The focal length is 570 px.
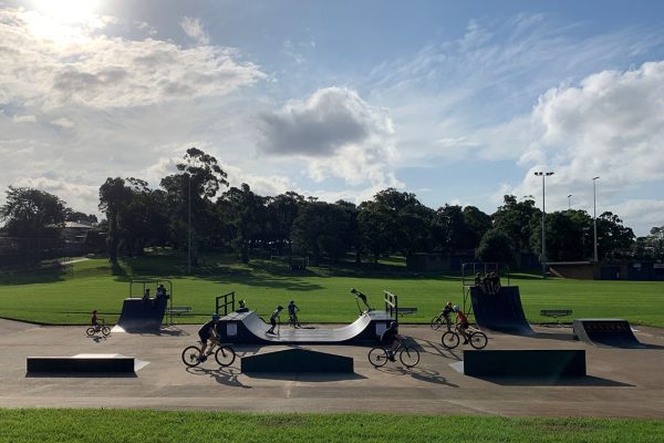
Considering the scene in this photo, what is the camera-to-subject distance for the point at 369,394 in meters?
14.9

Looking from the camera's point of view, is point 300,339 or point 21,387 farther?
point 300,339

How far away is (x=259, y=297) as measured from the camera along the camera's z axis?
51469 mm

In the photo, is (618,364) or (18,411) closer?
(18,411)

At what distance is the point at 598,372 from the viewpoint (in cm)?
1877

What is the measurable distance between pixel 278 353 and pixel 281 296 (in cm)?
3484

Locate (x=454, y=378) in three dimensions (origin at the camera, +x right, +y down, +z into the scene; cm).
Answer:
(378, 484, 1767)

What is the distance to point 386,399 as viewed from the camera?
1443 centimetres

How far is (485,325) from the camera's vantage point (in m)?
29.1

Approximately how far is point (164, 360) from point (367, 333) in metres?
8.39

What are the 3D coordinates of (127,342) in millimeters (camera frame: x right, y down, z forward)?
(-9068, 5382, 25406)

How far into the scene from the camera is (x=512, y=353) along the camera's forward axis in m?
17.8

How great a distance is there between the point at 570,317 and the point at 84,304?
3469cm

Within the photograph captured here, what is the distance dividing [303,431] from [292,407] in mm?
3009

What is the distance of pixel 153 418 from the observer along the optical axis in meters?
11.1

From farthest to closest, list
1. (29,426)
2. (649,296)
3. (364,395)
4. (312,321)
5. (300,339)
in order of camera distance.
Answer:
(649,296), (312,321), (300,339), (364,395), (29,426)

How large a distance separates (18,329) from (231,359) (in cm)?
1542

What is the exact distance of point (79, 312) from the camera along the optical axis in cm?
3684

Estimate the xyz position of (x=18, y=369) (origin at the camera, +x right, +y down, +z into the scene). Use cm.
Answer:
(-1028, 484, 1875)

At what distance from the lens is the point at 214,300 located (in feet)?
153

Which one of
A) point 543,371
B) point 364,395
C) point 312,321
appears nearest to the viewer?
point 364,395

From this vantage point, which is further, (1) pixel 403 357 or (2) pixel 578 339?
(2) pixel 578 339

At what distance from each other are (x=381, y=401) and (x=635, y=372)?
10.0 metres
